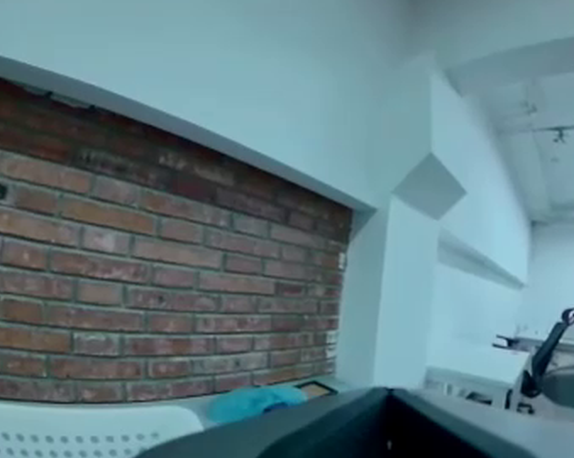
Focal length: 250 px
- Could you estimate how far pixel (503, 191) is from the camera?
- I'd estimate 2255mm.
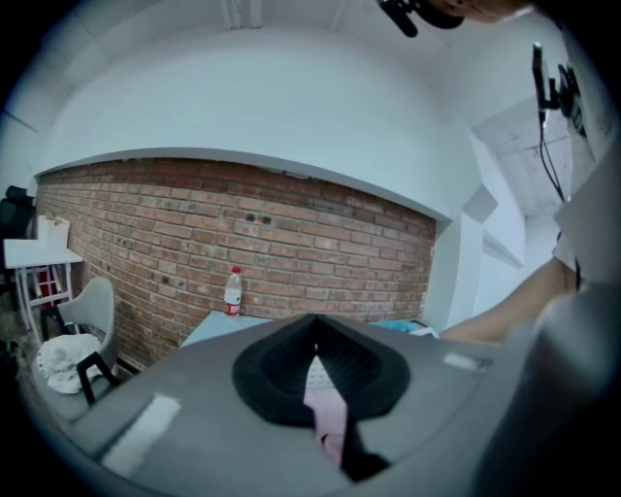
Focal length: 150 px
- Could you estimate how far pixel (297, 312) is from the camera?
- I'd estimate 645mm.
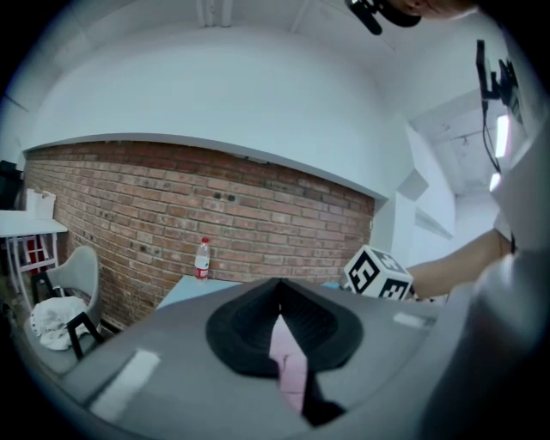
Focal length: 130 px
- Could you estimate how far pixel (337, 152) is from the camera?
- I'd estimate 670mm.
